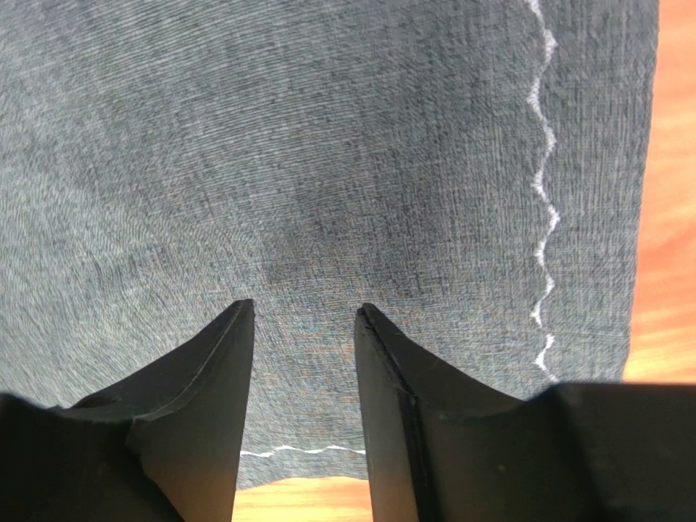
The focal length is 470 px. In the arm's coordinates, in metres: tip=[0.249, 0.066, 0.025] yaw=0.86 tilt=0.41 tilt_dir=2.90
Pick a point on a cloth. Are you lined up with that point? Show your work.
Cloth: pixel (133, 162)
Where the gripper would land: (310, 286)
Error right in the picture ~ -0.058 m
Error up in the picture ~ 0.043 m
Picture right, in the arm's axes = (cos(yaw), sin(yaw)) = (cos(0.86), sin(0.86)) = (0.652, 0.758)
Picture up, in the arm's axes = (-sin(yaw), cos(yaw)) = (-0.758, 0.652)
Move = error right * picture right + error up * picture up = -0.058 * (0.652, 0.758) + 0.043 * (-0.758, 0.652) = (-0.070, -0.016) m
Target = tip + move = (0.249, 0.066) + (-0.070, -0.016) = (0.179, 0.050) m
Length of the move = sqrt((-0.070)**2 + (-0.016)**2) = 0.072 m
Lined up (within 0.02 m)? 0.072 >= 0.02, so no
